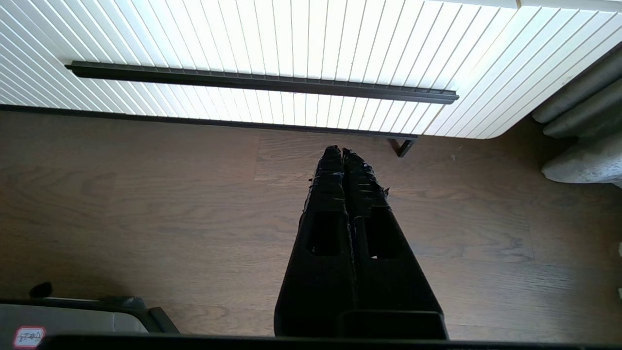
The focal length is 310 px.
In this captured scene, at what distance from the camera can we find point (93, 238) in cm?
64.8

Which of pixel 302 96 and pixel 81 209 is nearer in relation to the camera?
pixel 302 96

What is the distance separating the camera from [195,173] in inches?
27.83

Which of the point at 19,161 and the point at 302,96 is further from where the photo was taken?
the point at 19,161

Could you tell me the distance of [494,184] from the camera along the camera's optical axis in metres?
0.72

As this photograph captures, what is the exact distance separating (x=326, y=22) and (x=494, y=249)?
58.5 centimetres

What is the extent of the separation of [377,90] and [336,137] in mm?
276

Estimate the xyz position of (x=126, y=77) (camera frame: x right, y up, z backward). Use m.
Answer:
(-0.290, 0.154, -0.478)

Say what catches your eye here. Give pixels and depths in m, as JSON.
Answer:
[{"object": "grey curtain", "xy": [578, 126], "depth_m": 0.705}]

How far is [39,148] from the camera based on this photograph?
2.342ft

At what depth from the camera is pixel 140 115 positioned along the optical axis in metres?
0.66

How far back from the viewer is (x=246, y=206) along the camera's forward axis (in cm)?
68.3

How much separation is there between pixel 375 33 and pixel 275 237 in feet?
1.45

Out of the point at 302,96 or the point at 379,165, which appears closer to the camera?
the point at 302,96

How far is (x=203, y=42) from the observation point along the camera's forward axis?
1.376ft

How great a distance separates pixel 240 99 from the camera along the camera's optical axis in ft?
1.79

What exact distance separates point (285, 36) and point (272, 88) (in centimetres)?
9.9

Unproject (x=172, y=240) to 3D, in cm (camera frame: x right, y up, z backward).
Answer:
(-29.6, -13.6, -65.2)
